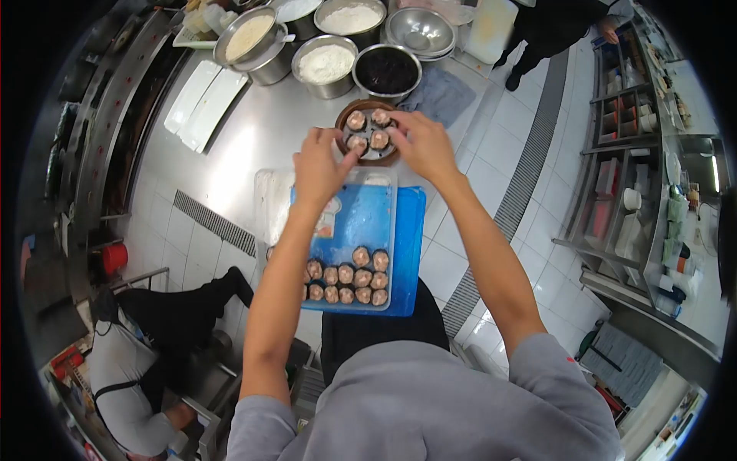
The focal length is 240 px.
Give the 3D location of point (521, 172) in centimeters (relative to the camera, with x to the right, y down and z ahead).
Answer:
(96.5, -49.1, 129.4)

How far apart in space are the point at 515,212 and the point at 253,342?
1538mm

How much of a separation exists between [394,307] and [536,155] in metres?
1.512

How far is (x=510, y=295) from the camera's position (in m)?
0.296

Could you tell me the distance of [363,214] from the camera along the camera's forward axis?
0.498 meters

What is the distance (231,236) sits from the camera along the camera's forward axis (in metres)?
1.298

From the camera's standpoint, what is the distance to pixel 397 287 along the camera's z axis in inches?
21.10

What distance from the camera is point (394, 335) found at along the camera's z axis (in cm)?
55.0

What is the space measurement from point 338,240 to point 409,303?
0.722 feet

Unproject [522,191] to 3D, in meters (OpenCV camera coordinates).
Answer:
(0.966, -0.360, 1.315)

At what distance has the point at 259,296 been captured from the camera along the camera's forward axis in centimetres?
30.6

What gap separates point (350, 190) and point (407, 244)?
168mm

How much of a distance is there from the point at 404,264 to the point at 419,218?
0.107 metres

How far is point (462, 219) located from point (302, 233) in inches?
9.40

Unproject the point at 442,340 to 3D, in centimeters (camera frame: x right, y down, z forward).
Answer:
(16.0, 22.8, 52.3)

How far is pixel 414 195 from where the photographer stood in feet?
1.626

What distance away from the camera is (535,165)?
51.30 inches

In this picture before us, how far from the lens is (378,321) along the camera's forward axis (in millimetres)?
600
